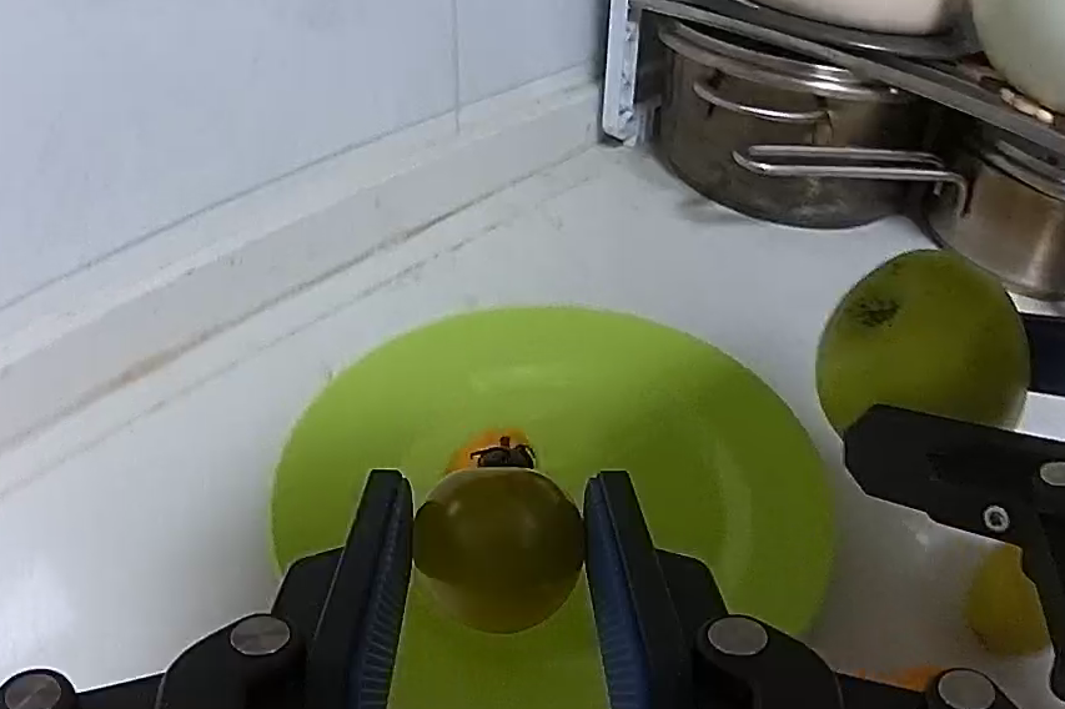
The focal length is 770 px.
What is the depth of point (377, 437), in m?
0.32
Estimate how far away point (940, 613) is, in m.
0.25
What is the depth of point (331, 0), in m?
0.38
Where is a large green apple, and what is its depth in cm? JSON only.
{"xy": [919, 343], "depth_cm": 13.6}
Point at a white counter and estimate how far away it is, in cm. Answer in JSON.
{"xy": [8, 574], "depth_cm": 26.3}
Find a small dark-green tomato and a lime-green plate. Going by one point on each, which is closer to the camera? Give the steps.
Small dark-green tomato: at (497, 549), depth ~ 11.3 cm
Lime-green plate: at (707, 449), depth ~ 31.7 cm
Comparison: 11.3 < 31.7
Answer: small dark-green tomato
